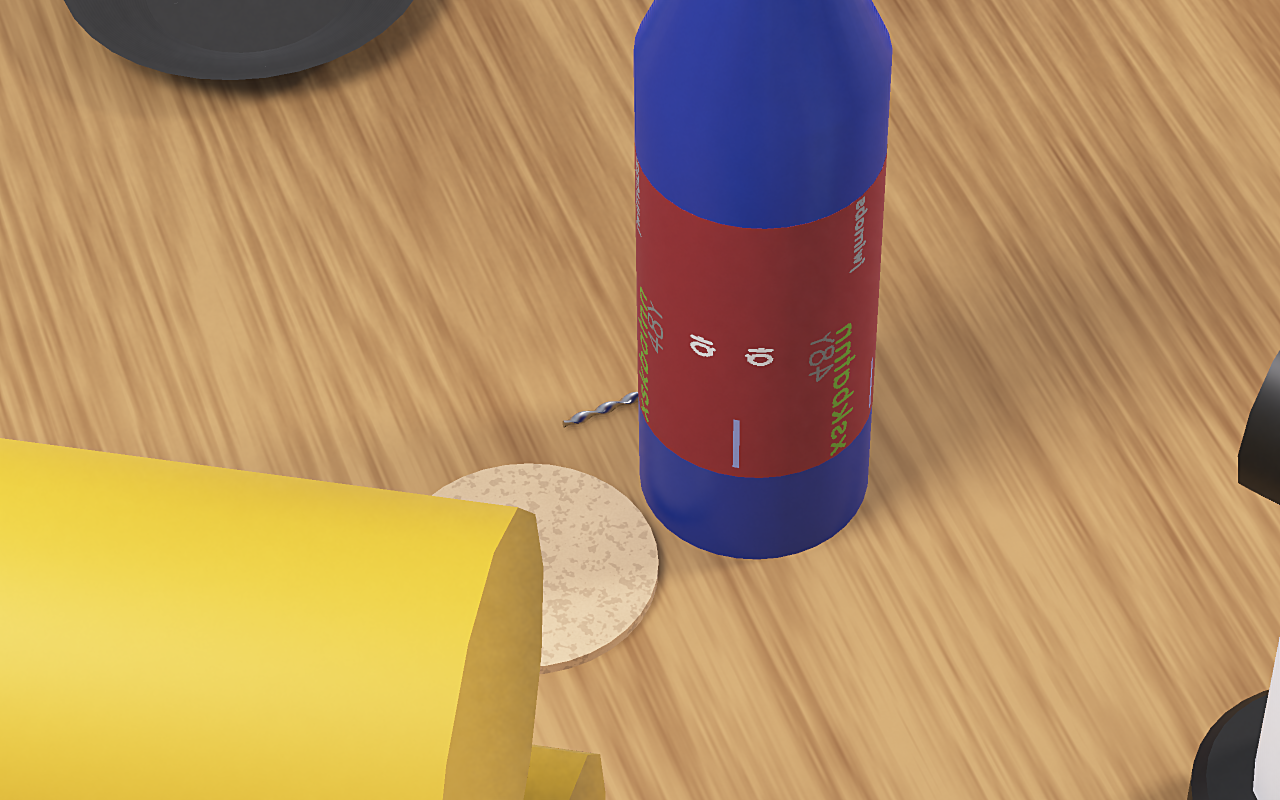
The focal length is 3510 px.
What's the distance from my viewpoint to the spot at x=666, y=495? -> Maybe 1.137 m.
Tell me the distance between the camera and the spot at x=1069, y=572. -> About 1.134 m.
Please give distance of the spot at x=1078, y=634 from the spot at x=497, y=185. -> My estimate is 0.283 m.
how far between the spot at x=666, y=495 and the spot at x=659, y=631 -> It comes to 0.046 m.
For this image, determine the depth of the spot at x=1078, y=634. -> Depth: 1.117 m.
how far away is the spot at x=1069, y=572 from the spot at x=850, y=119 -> approx 0.201 m
